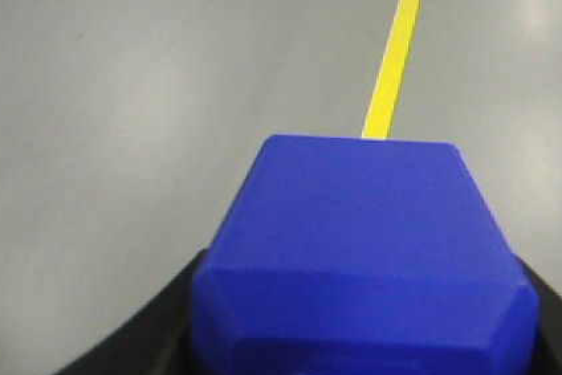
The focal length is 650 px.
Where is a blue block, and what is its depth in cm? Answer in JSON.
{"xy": [363, 289], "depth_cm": 9.4}
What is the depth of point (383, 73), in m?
1.63
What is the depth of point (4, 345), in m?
1.10
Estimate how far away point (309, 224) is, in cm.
11.3
